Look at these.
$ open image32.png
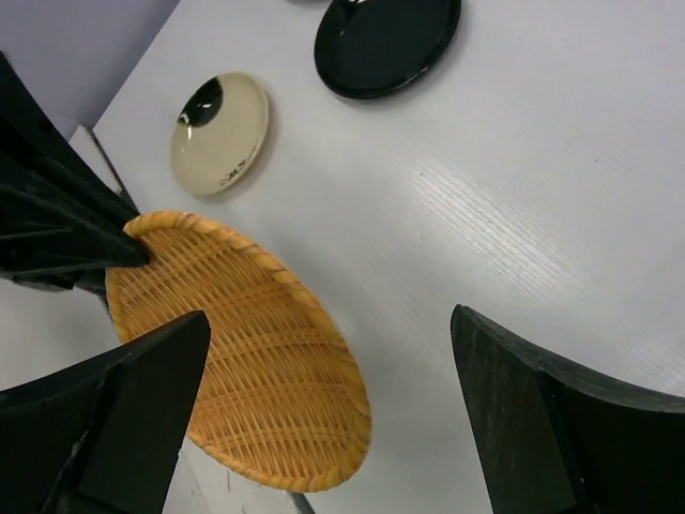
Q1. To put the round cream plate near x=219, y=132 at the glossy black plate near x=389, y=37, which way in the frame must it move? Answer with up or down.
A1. Up.

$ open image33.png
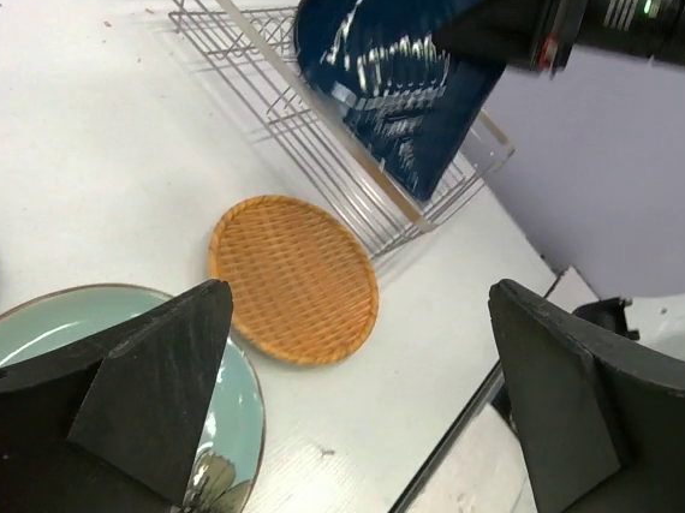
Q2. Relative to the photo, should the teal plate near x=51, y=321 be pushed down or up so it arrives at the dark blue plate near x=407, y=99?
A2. Up.

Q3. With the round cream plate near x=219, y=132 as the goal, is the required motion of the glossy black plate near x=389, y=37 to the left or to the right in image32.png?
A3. Left.

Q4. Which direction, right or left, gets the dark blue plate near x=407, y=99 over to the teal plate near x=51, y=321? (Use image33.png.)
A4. Left.

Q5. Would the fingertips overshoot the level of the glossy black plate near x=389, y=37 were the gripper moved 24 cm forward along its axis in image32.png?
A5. No.

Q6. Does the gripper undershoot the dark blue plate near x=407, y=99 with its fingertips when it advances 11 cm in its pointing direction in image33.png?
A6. Yes.

